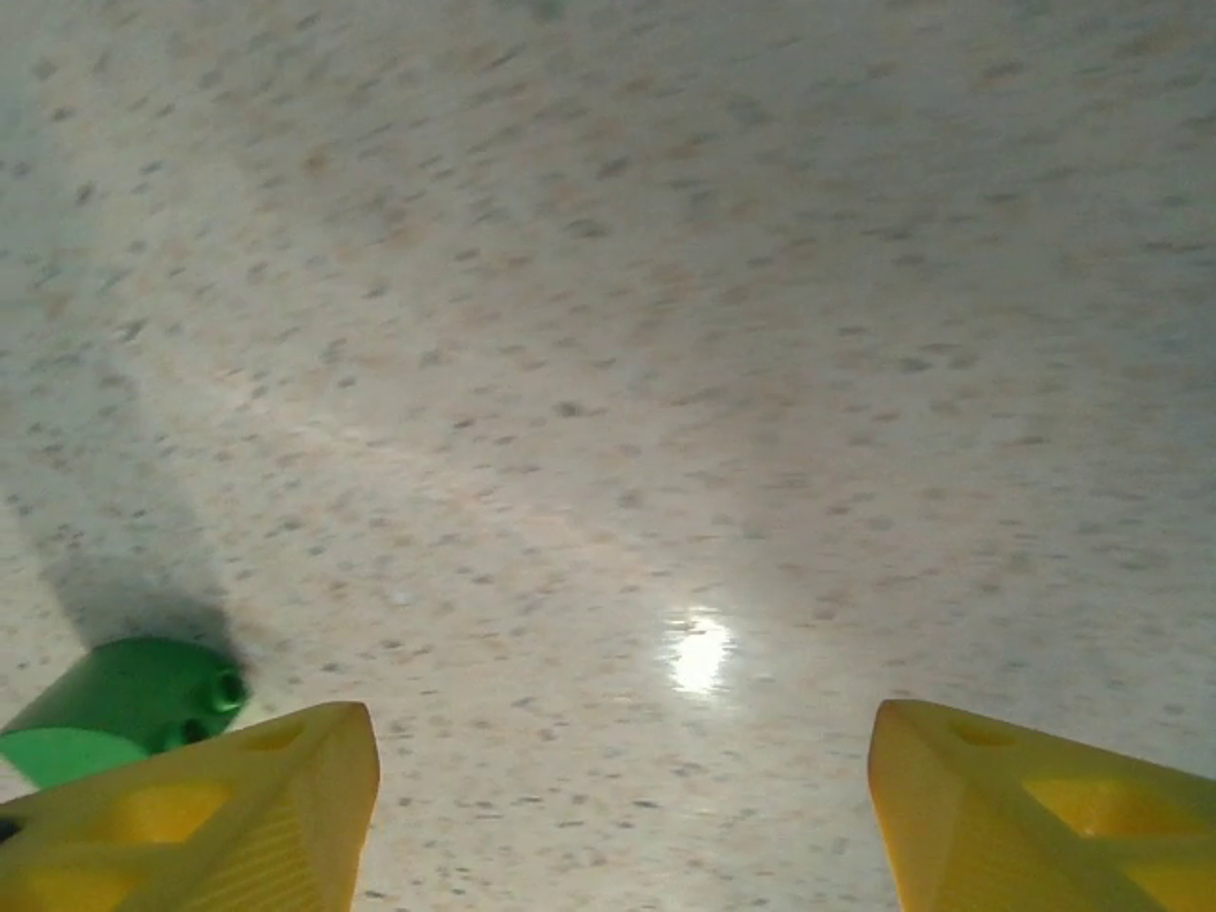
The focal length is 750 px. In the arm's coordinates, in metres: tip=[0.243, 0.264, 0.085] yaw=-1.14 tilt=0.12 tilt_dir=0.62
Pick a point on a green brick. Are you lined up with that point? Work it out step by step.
Green brick: at (124, 705)
Going straight down, the gripper lands at: (627, 505)
Offset right in the picture ≈ -0.108 m
Offset up in the picture ≈ -0.035 m
Picture right, in the arm's axes = (cos(yaw), sin(yaw)) = (cos(-1.14), sin(-1.14)) = (0.418, -0.909)
Picture up, in the arm's axes = (-sin(yaw), cos(yaw)) = (0.909, 0.418)
Move = offset right × picture right + offset up × picture up = -0.108 × (0.418, -0.909) + (-0.035) × (0.909, 0.418) = (-0.077, 0.084) m
Goal = tip + move = (0.243, 0.264) + (-0.077, 0.084) = (0.166, 0.348) m
Distance to move = √((-0.077)² + 0.084²) = 0.114 m
Lined up (within 0.02 m)? 0.114 ≥ 0.02, so no
